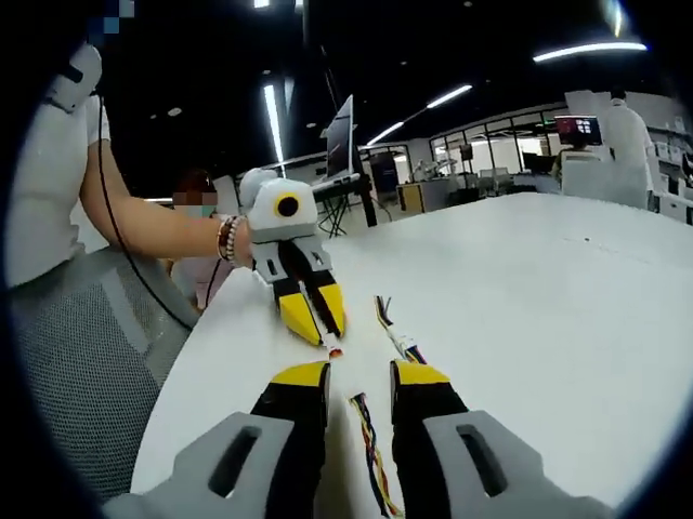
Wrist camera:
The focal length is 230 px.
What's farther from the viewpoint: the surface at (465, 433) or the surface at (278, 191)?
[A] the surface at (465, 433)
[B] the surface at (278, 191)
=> B
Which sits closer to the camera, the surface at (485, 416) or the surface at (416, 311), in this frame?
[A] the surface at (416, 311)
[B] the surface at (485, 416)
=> B
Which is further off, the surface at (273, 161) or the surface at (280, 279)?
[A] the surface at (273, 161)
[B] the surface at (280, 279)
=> A
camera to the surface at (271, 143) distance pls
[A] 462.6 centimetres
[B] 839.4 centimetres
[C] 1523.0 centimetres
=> A
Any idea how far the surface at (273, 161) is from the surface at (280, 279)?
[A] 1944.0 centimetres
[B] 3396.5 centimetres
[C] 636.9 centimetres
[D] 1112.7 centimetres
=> C
